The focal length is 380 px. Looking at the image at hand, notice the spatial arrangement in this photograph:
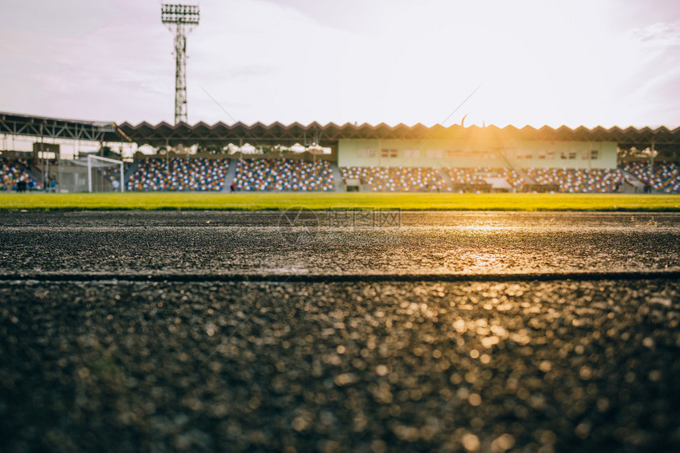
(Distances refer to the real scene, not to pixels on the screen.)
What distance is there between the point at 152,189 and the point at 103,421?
134 ft

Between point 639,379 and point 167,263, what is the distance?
2.90 metres

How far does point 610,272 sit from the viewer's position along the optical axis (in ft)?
8.42

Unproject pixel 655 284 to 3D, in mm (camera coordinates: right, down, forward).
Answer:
(1940, 355, 2330)

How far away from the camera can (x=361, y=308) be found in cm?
183

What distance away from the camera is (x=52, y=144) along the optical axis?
129 ft

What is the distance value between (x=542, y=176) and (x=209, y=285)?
44.7 meters

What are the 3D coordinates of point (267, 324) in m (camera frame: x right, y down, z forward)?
(-0.31, 0.42, 1.62)

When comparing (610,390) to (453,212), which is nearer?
(610,390)

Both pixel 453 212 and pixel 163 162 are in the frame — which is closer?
pixel 453 212

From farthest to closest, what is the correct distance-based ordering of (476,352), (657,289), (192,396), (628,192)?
(628,192)
(657,289)
(476,352)
(192,396)

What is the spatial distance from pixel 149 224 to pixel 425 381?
6539 millimetres

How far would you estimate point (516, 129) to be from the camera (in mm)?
39438

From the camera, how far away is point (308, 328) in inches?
62.1

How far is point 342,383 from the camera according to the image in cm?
113

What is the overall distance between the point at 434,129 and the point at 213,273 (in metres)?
39.5

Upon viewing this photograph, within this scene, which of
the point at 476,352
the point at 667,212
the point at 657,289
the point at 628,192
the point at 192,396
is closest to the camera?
the point at 192,396

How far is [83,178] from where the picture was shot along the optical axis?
3862 cm

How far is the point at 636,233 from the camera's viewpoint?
5.20 meters

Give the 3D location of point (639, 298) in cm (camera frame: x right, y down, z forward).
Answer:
(158, 38, 201)

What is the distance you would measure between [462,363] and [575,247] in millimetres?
3393

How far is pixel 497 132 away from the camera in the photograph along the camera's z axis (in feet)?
134

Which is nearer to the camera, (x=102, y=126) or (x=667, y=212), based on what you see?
(x=667, y=212)
